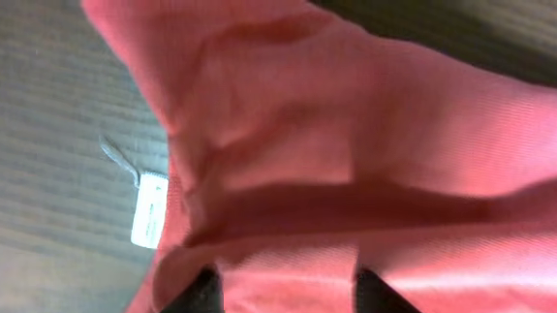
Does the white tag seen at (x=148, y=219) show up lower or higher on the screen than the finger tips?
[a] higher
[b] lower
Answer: [a] higher
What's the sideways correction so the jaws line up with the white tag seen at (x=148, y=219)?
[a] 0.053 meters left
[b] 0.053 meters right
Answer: [a] 0.053 meters left
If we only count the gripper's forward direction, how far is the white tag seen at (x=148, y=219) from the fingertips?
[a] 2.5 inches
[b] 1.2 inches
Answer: [b] 1.2 inches
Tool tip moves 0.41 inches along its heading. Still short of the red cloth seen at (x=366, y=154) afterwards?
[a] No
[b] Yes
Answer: [b] Yes
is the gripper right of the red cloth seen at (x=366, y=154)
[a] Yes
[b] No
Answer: [b] No
